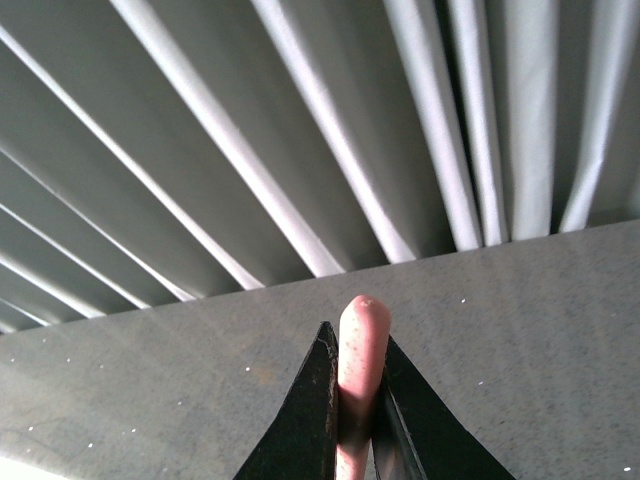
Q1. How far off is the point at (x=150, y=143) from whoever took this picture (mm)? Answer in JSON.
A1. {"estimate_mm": 503}

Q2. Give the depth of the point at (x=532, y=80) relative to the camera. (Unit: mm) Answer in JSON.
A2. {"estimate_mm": 363}

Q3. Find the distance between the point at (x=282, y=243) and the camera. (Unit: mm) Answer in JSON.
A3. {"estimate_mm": 666}

